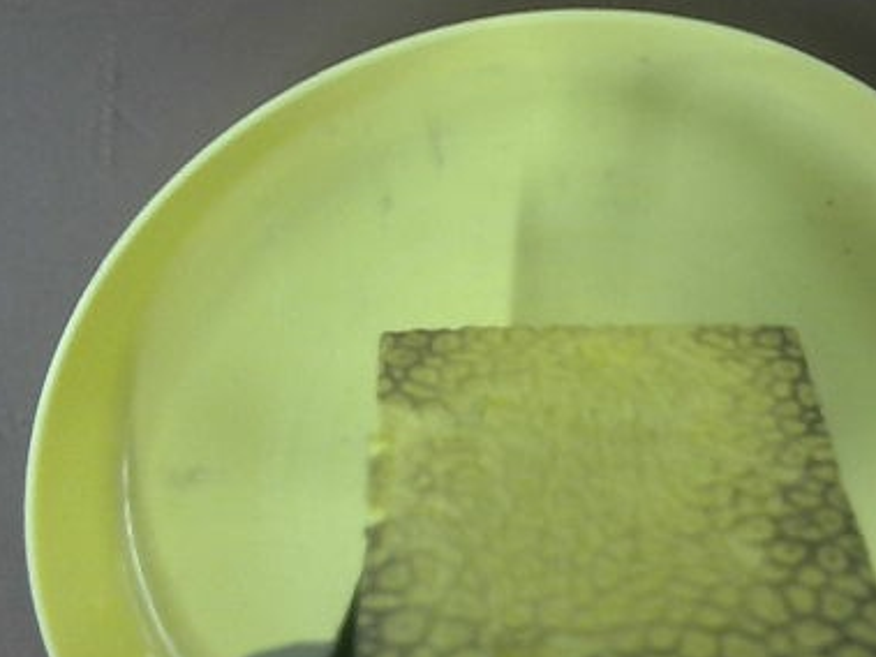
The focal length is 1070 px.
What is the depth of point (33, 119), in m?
0.182
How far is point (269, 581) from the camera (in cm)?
20.3
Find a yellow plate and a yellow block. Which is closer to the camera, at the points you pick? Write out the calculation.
Yellow plate: pixel (530, 135), depth ≈ 18.6 cm
Yellow block: pixel (611, 519), depth ≈ 12.8 cm
Depths: 12.8 < 18.6
Closer to the camera: yellow block
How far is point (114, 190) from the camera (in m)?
0.187
